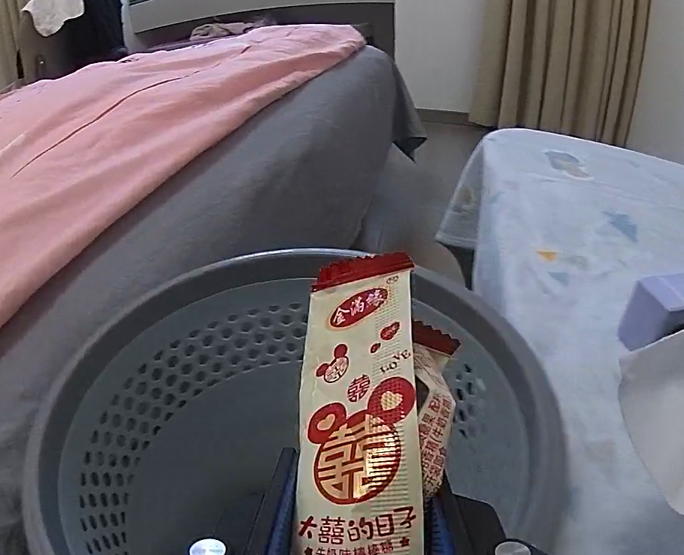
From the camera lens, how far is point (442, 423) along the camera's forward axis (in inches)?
4.08

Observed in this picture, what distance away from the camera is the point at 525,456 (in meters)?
0.18

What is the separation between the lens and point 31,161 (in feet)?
1.18

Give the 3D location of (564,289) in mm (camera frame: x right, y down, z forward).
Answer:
(153, 4, 295)

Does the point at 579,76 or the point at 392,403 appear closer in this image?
the point at 392,403

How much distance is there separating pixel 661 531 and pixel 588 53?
2.01m

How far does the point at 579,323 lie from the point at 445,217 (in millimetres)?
432

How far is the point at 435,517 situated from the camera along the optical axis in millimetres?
83

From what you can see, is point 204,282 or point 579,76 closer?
point 204,282

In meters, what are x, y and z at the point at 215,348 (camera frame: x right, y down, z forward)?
(-0.090, 0.049, 0.316)

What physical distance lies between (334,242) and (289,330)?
1.179 ft

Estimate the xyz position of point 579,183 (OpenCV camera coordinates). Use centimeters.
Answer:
(25.3, -11.1, 44.9)

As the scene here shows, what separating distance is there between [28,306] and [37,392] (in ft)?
0.23

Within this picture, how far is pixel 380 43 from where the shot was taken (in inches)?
81.64

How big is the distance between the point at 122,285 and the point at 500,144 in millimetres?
454

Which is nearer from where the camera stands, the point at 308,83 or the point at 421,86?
the point at 308,83

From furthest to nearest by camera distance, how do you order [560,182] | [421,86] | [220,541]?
[421,86]
[560,182]
[220,541]

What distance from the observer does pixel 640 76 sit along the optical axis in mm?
1545

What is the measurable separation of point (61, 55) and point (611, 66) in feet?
7.33

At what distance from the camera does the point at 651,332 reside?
226 millimetres

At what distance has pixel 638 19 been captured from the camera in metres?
1.41

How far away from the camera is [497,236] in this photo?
36.1cm

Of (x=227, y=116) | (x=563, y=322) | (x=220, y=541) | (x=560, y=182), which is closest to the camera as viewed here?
(x=220, y=541)
